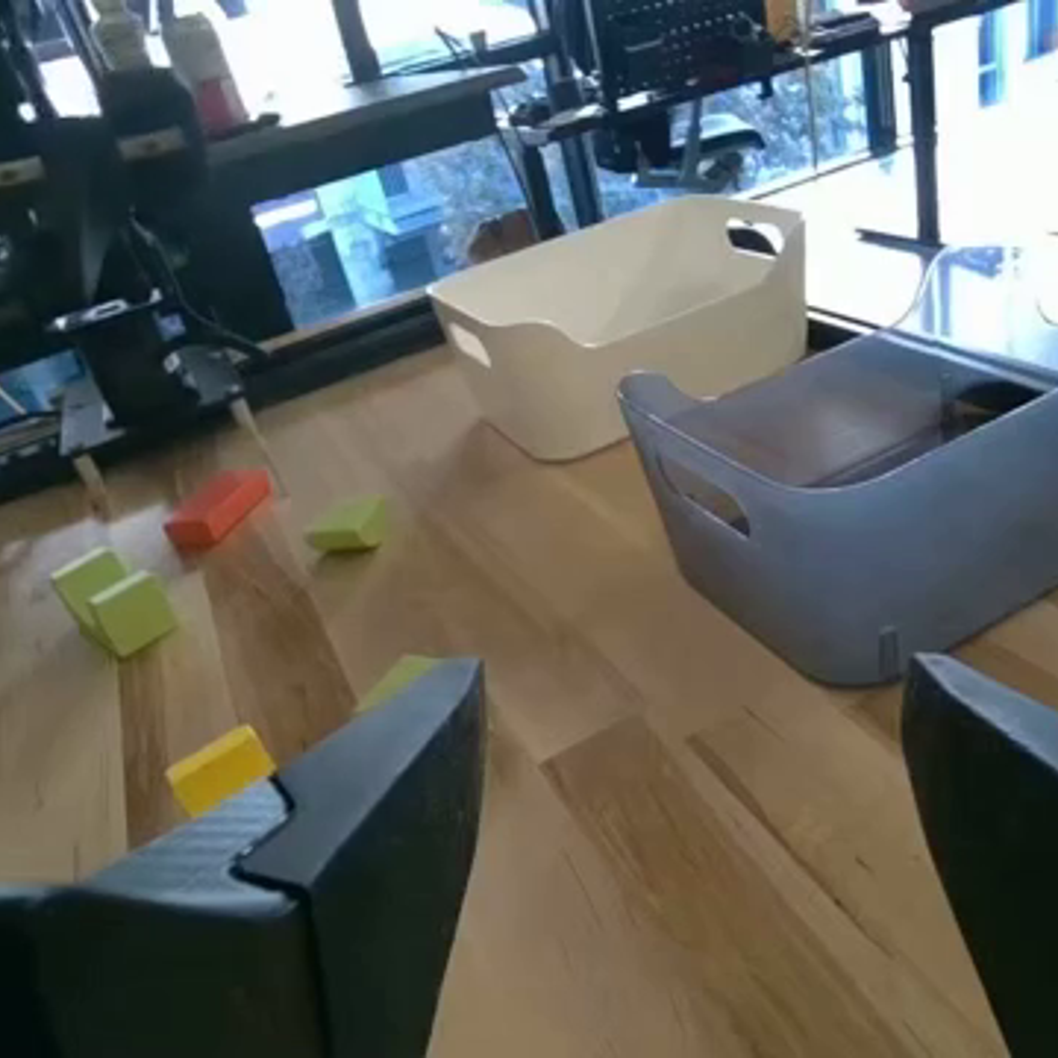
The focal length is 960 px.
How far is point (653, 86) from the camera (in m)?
2.37
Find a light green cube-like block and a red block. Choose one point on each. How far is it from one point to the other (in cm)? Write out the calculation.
Light green cube-like block: at (136, 618), depth ~ 43.4 cm
Red block: at (221, 504), depth ~ 52.9 cm
Difference in the image plane ~ 5.5 cm
Depth difference = 52.9 - 43.4 = 9.5 cm
Straight-line distance = sqrt(difference in the image plane**2 + depth difference**2) = sqrt(5.5**2 + 9.5**2) = 11.0 cm
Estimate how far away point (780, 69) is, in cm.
254.5
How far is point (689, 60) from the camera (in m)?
2.39
